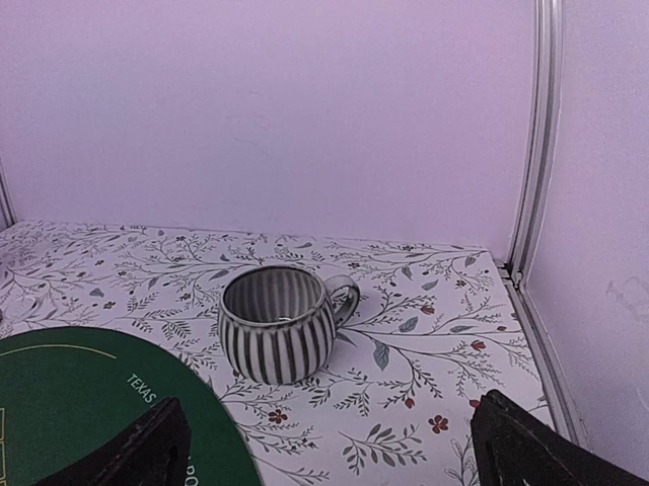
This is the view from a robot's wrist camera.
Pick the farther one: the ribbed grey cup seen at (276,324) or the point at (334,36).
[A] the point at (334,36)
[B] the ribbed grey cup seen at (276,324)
[A]
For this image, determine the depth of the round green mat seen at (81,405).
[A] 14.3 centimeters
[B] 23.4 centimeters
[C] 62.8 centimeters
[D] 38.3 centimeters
[B]
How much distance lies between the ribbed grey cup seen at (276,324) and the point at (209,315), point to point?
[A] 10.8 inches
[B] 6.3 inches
[B]
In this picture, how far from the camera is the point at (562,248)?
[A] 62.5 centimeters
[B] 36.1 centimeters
[B]
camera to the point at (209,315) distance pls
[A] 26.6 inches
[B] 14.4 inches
[B]
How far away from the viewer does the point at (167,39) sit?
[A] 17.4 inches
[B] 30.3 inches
[A]
